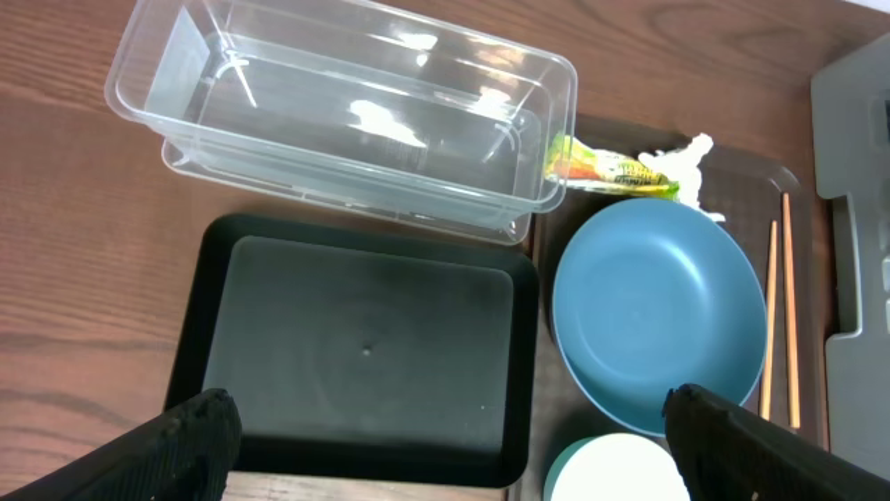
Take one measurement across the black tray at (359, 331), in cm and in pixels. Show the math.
Real span ≈ 28.7 cm
Edges: (182, 334), (532, 382)
Span in the image = √((532 - 182)² + (382 - 334)²) = 353 px
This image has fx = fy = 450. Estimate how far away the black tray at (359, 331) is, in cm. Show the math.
Depth = focal length · real span / span in the image = 450 · 28.7 / 353 = 36.6 cm
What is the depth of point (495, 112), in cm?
43.7
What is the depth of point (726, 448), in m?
0.076
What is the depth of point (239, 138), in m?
0.301
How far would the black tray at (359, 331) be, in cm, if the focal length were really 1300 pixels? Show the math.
Depth = focal length · real span / span in the image = 1300 · 28.7 / 353 = 105.7 cm
